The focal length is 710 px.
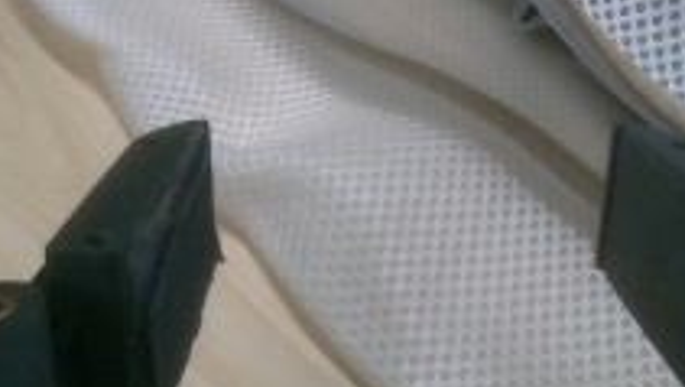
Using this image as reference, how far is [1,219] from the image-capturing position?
211mm

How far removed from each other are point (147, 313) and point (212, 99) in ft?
0.522

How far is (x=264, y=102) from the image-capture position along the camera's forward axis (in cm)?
22.3

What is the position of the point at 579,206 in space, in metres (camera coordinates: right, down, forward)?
(0.065, 0.003, 0.194)

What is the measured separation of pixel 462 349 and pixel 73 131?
0.138 m

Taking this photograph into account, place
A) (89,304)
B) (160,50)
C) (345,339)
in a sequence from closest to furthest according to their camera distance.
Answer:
1. (89,304)
2. (345,339)
3. (160,50)

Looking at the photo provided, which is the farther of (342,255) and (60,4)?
(60,4)

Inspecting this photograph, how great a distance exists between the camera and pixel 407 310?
18.7cm

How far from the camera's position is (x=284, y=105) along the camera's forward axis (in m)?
0.222

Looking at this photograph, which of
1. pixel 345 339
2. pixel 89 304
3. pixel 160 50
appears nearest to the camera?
pixel 89 304

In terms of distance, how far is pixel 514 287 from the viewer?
186 millimetres

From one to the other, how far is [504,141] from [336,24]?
0.235ft

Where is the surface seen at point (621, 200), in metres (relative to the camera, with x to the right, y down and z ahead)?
(0.038, 0.001, 0.097)

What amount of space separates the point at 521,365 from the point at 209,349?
0.079 meters

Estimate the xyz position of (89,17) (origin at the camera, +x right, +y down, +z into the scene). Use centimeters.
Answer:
(-8.7, -6.1, 23.8)

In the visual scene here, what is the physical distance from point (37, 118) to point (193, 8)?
6.4 centimetres

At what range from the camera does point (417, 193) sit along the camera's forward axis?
199 millimetres

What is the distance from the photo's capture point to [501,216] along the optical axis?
0.195 meters

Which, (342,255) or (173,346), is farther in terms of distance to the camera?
(342,255)

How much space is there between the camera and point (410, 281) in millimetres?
190

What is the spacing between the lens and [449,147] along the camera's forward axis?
0.205m

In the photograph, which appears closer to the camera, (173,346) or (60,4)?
(173,346)

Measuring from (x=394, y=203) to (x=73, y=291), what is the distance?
13.5 centimetres
